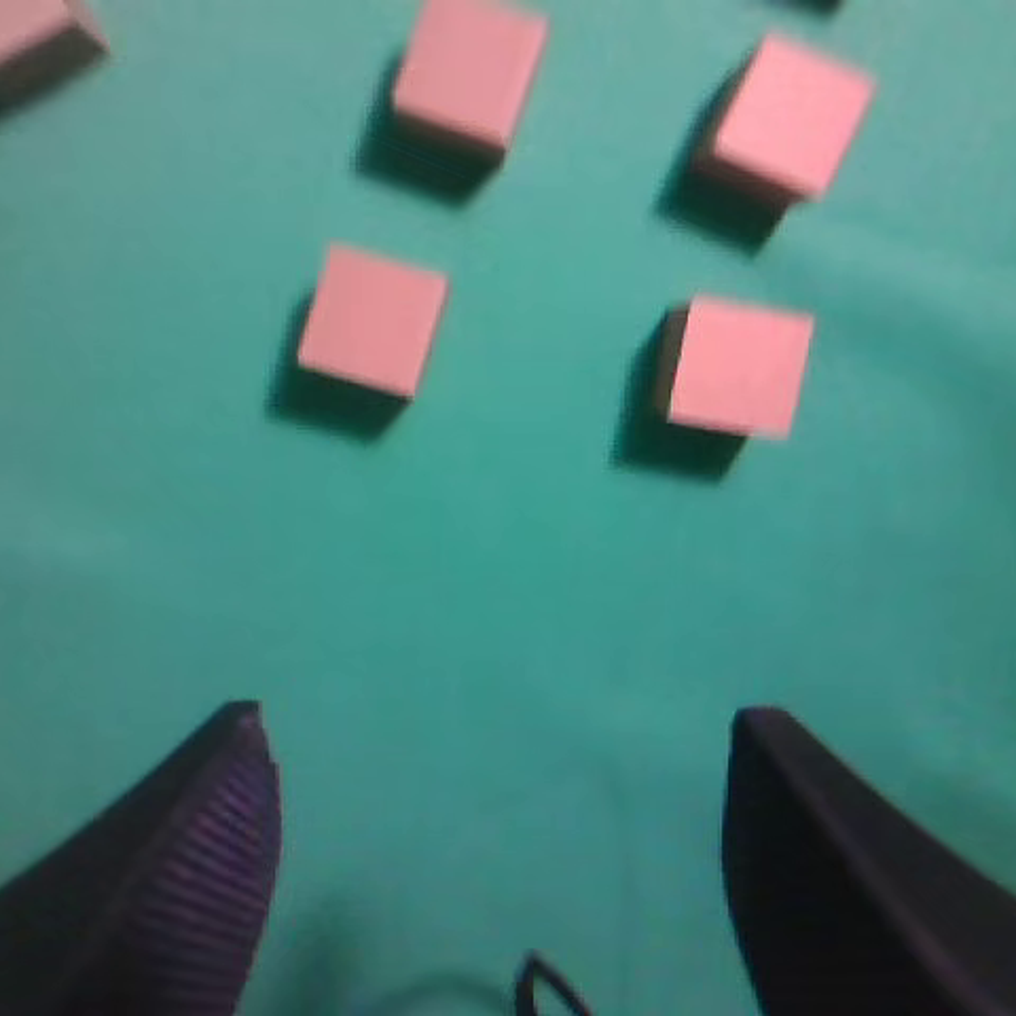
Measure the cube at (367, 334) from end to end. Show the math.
Physical size ≈ 3.2 cm
Opposite edges: (354, 381), (390, 261)
Apparent size = √((390 − 354)² + (381 − 261)²) = 125 px
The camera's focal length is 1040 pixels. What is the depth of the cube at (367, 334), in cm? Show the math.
Depth = focal length × physical size ÷ apparent size = 1040 × 3.2 ÷ 125 = 26.6 cm
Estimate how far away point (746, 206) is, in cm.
29.9
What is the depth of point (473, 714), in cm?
30.3
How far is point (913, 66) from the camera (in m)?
0.305
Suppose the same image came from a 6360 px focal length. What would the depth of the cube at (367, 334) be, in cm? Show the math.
Depth = focal length × physical size ÷ apparent size = 6360 × 3.2 ÷ 125 = 162.8 cm
